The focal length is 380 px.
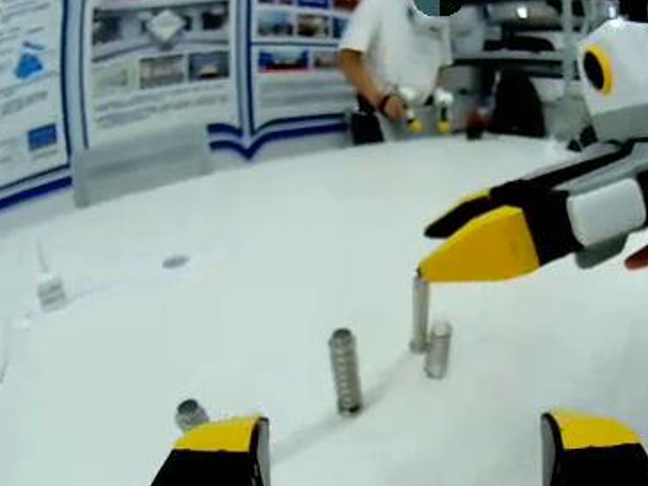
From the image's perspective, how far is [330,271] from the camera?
40.6 cm

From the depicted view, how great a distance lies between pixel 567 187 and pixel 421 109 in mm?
1552

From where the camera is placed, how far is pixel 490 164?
0.916 meters

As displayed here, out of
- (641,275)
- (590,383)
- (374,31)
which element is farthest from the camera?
(374,31)

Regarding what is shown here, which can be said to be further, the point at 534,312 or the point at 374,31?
the point at 374,31

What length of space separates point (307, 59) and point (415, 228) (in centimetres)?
221.5

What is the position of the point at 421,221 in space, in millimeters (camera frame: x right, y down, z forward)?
(139, -31, 529)

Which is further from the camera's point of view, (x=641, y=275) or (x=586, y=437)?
(x=641, y=275)

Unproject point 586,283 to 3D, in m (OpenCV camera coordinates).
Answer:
(0.263, 0.043, 0.313)

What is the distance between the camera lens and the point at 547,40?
1798mm

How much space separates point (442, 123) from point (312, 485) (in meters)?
1.621

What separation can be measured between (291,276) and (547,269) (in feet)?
0.908

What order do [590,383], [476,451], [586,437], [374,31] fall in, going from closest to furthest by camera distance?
[586,437]
[476,451]
[590,383]
[374,31]

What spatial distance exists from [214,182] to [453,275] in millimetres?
886

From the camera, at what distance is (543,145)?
1.341 meters

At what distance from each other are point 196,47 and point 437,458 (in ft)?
7.500

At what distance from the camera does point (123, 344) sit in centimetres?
30.3

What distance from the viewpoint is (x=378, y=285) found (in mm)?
365

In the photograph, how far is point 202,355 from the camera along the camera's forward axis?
0.936 feet

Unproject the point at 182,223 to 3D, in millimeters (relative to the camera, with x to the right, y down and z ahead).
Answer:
(-251, -33, 632)

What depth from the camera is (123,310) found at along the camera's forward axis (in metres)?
0.360

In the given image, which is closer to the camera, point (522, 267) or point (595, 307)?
point (522, 267)

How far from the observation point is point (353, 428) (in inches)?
8.04
